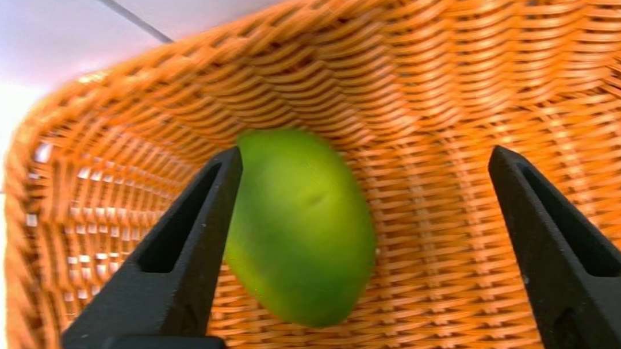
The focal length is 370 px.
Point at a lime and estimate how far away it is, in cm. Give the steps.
Pixel: (299, 223)
Endpoints: (293, 322), (313, 135)
Size in the image = sqrt((313 - 293)^2 + (322 - 135)^2) = 188 px
Real size ≈ 8.1 cm
Distance = focal length * real size / size in the image = 370 * 8.1 / 188 = 15.9 cm
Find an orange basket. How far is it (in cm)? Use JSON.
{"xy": [478, 109], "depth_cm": 17.5}
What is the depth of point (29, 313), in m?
0.15
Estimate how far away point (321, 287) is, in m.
0.15
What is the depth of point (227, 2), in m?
0.13
